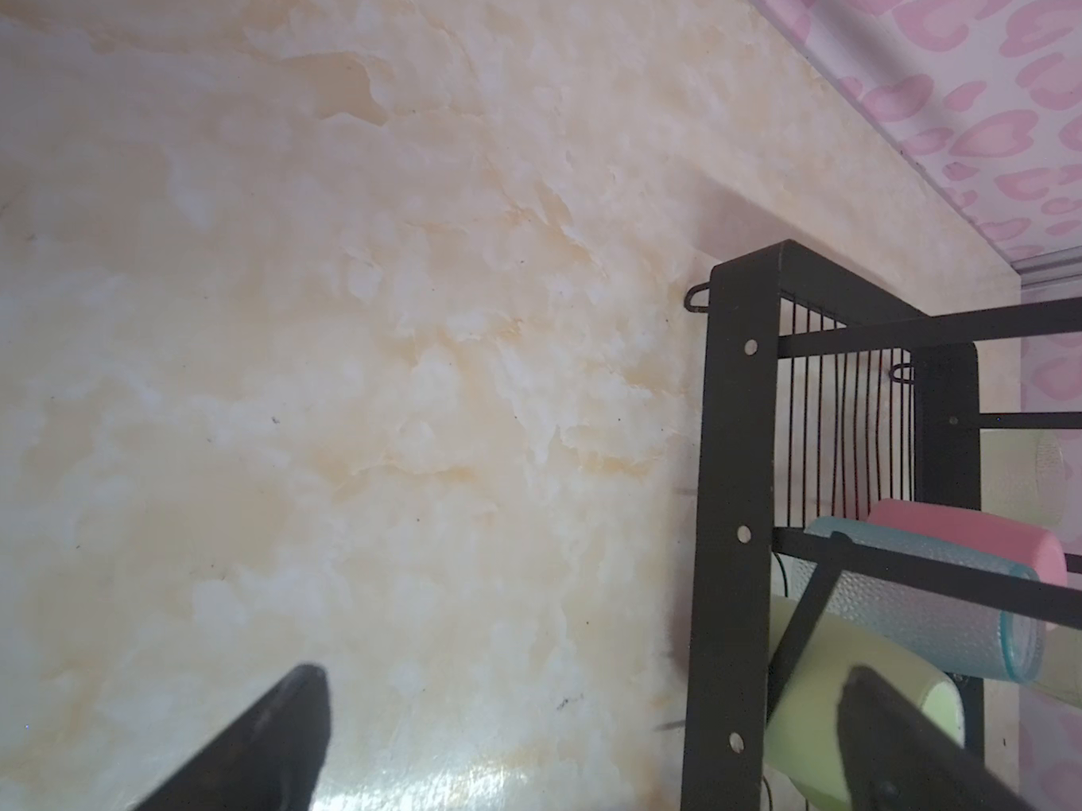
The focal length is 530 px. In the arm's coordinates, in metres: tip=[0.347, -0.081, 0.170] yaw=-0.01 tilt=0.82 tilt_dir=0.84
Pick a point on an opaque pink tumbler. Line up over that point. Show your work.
Opaque pink tumbler: pixel (1024, 543)
Where the gripper would land: (348, 560)
Gap right in the picture ≈ 0.378 m
Gap up in the picture ≈ -0.011 m (measured in the arm's xy plane; from this camera angle, the point appears above the landing spot)
Picture right, in the arm's axes = (cos(yaw), sin(yaw)) = (cos(-0.01), sin(-0.01)) = (1.000, -0.010)
Picture up, in the arm's axes = (-sin(yaw), cos(yaw)) = (0.010, 1.000)
Move = gap right × picture right + gap up × picture up = 0.378 × (1.000, -0.010) + (-0.011) × (0.010, 1.000) = (0.378, -0.015) m
Goal = tip + move = (0.347, -0.081) + (0.378, -0.015) = (0.725, -0.096) m
Distance to move = √(0.378² + (-0.015)²) = 0.378 m
Lined up before the move (within 0.02 m)? 0.378 ≥ 0.02, so no
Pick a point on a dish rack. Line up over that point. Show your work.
Dish rack: pixel (844, 417)
Where the gripper would land: (348, 560)
Gap right in the picture ≈ 0.385 m
Gap up in the picture ≈ 0.071 m
Picture right, in the arm's axes = (cos(yaw), sin(yaw)) = (cos(-0.01), sin(-0.01)) = (1.000, -0.010)
Picture up, in the arm's axes = (-sin(yaw), cos(yaw)) = (0.010, 1.000)
Move = gap right × picture right + gap up × picture up = 0.385 × (1.000, -0.010) + 0.071 × (0.010, 1.000) = (0.386, 0.067) m
Goal = tip + move = (0.347, -0.081) + (0.386, 0.067) = (0.733, -0.014) m
Distance to move = √(0.386² + 0.067²) = 0.392 m
Lined up before the move (within 0.02 m)? 0.392 ≥ 0.02, so no
